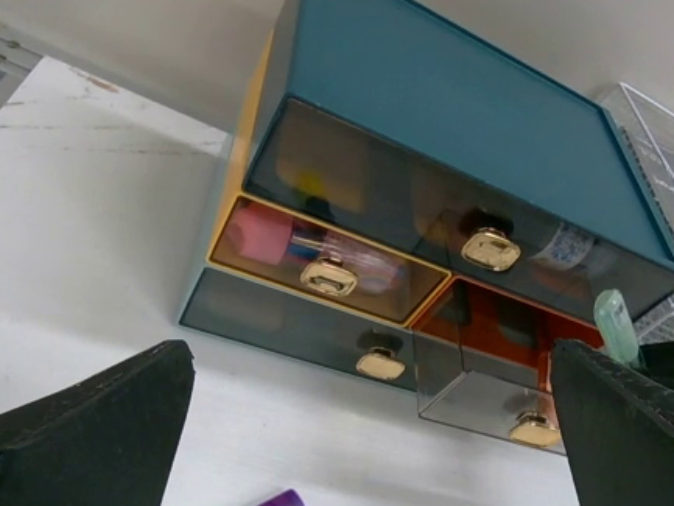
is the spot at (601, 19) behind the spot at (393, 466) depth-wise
Yes
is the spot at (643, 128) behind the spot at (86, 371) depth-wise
Yes
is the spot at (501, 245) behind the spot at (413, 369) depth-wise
No
